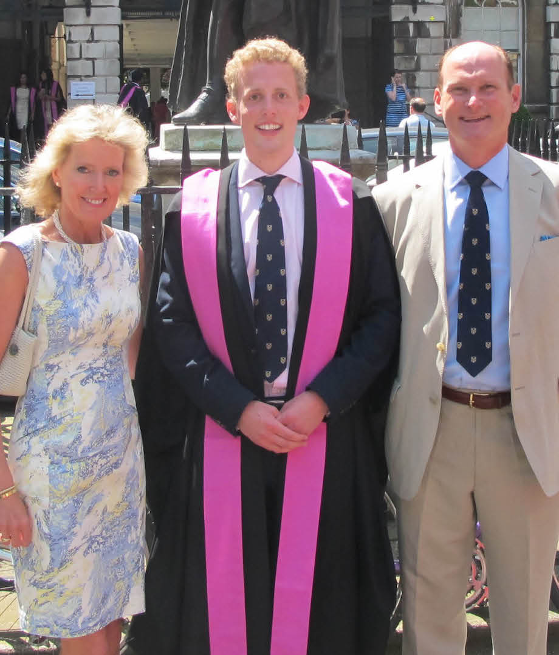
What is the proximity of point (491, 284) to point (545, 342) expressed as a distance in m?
0.22

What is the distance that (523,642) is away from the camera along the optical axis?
2.54m

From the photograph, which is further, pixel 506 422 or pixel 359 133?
pixel 359 133

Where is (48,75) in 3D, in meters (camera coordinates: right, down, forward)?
(-4.79, -5.25, 18.30)

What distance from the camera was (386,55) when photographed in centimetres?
1948

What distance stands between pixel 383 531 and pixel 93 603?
0.86 m

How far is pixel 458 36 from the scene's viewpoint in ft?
63.5

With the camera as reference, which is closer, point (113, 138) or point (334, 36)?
point (113, 138)

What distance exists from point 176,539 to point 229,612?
0.87 ft

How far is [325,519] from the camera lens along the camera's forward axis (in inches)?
99.8

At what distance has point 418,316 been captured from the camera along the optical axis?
2523 mm

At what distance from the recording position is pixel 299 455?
98.3 inches

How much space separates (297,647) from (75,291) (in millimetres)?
1177

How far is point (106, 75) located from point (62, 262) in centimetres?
1673

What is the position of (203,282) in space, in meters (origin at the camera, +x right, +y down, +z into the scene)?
(-0.22, -0.13, 2.51)

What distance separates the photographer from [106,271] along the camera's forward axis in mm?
2525

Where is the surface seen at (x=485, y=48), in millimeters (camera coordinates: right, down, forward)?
(595, -806, 2547)

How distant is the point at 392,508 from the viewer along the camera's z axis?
369cm

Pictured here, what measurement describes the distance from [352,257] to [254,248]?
0.28 m

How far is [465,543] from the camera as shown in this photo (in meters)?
2.61
